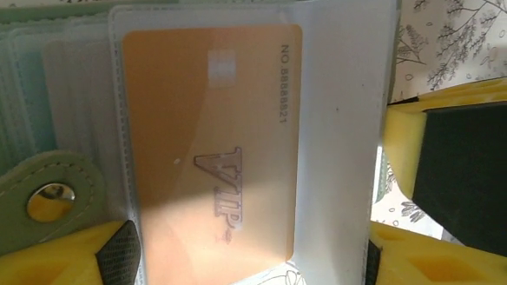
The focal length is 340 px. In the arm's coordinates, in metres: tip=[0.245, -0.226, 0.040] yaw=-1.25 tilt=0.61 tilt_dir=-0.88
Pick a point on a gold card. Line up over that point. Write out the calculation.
Gold card: at (212, 163)
Spot straight below the gripper: (208, 208)
Offset right in the picture ≈ 0.002 m
Offset up in the picture ≈ 0.015 m
Picture right, in the arm's axes = (cos(yaw), sin(yaw)) = (cos(-1.25), sin(-1.25)) = (0.315, -0.949)
Picture up, in the arm's axes = (-sin(yaw), cos(yaw)) = (0.949, 0.315)
Move = offset right · picture right + offset up · picture up = 0.002 · (0.315, -0.949) + 0.015 · (0.949, 0.315) = (0.015, 0.003) m
Goal = tip + move = (0.245, -0.226) + (0.015, 0.003) = (0.260, -0.223) m
Length of the move = √(0.015² + 0.003²) = 0.015 m
Already lined up (within 0.02 m)? 0.015 < 0.02, so yes
